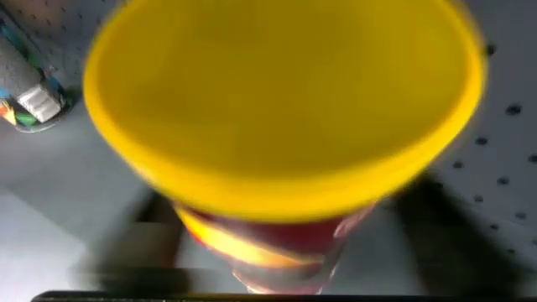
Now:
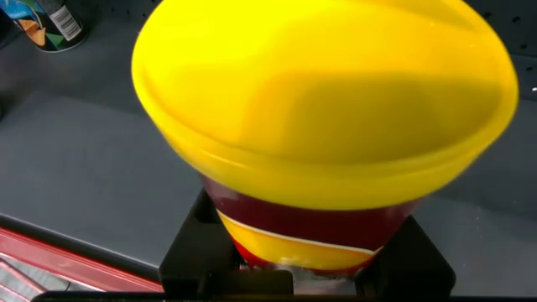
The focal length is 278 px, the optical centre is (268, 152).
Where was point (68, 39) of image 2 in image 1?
[43, 119]
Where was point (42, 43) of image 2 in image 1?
[14, 123]
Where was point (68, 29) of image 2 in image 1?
[43, 110]
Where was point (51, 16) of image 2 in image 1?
[20, 100]
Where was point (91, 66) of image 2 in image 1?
[56, 156]
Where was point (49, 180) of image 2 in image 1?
out of view
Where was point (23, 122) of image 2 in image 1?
out of view
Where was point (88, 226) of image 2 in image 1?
out of view
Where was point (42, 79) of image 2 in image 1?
[1, 167]
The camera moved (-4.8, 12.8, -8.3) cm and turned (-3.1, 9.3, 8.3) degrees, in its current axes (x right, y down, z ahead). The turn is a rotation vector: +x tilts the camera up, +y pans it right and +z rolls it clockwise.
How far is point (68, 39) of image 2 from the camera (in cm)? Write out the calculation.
In image 1: (43, 119)
Lens distortion: small
Corrected for the turn = (43, 119) rotated by (3.1, -9.3, -8.3) degrees = (-50, 139)
Shift in x = -50 − 68 = -118 px
Pixels from centre = -50 − 268 = -318 px
Depth = (focal length × move right − pixels from centre × move ahead) ÷ shift = (278 × (-4.8) − (-318) × (-8.3)) ÷ (-118) = (-1334.4 − 2639.4) ÷ (-118) = -3973.8 ÷ (-118) = 33.7 cm
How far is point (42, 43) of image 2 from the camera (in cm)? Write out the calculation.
In image 1: (14, 123)
Lens distortion: small
Corrected for the turn = (14, 123) rotated by (3.1, -9.3, -8.3) degrees = (-89, 149)
Shift in x = -89 − 42 = -131 px
Pixels from centre = -89 − 268 = -357 px
Depth = (focal length × move right − pixels from centre × move ahead) ÷ shift = (278 × (-4.8) − (-357) × (-8.3)) ÷ (-131) = (-1334.4 − 2963.1) ÷ (-131) = -4297.5 ÷ (-131) = 32.8 cm
